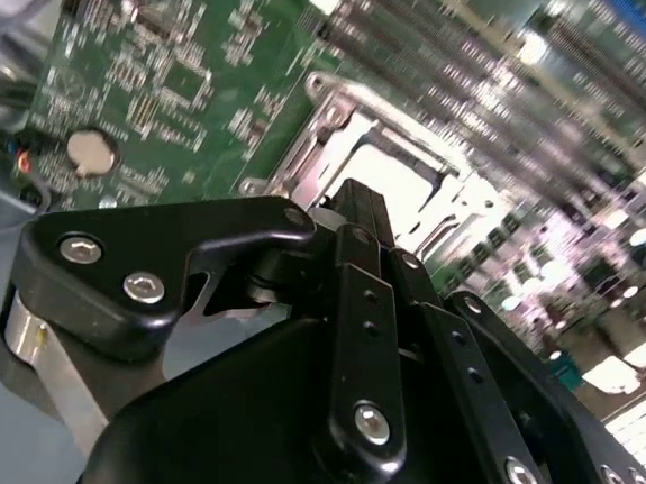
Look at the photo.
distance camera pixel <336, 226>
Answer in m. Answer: About 0.129 metres.
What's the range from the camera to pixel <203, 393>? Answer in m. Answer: About 0.064 metres.
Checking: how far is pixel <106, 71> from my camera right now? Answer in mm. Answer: Approximately 179 millimetres.
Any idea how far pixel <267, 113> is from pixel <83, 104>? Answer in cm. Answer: 7.8 centimetres or so.
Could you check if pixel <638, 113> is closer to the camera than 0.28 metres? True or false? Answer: True.
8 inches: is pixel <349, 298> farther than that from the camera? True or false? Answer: False.
